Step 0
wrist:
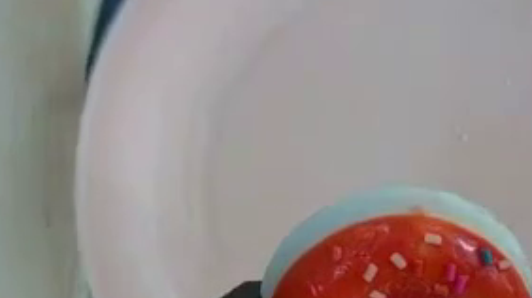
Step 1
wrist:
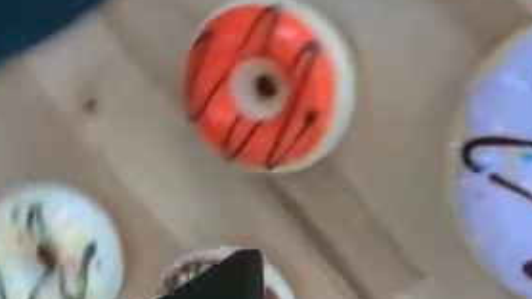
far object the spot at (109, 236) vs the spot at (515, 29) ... the spot at (109, 236)
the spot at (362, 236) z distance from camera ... 19.3 centimetres
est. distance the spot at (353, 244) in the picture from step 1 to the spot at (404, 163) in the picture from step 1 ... 3.1 centimetres
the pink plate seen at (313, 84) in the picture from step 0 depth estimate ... 19.0 centimetres
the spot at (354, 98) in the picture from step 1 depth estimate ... 18.5 centimetres
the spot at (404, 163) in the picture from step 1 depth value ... 18.4 centimetres
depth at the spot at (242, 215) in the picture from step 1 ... 20.4 centimetres
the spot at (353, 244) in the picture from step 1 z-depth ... 19.5 centimetres
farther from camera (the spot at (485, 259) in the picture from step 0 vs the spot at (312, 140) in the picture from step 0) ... the spot at (312, 140) in the picture from step 0
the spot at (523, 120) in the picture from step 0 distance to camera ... 17.3 centimetres
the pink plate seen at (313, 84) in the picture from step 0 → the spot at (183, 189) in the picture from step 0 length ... 5.2 centimetres
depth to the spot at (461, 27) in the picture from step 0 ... 17.9 centimetres
